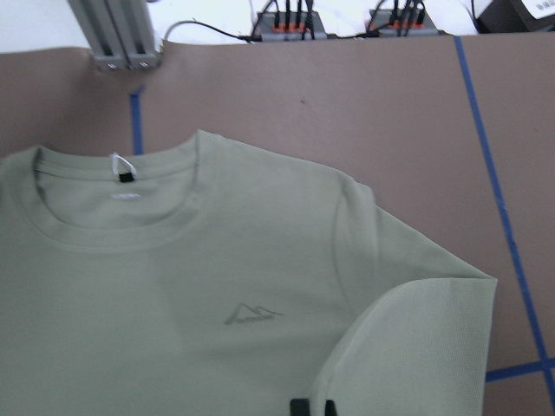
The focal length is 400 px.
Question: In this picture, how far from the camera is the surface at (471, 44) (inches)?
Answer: approximately 20 inches

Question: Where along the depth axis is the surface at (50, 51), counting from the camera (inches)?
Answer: approximately 17 inches

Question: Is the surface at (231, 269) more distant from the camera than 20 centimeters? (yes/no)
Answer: yes

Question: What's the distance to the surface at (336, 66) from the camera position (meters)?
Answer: approximately 0.48 meters

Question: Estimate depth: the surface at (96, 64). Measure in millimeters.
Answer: approximately 437 millimeters

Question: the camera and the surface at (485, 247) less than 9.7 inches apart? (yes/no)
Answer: no

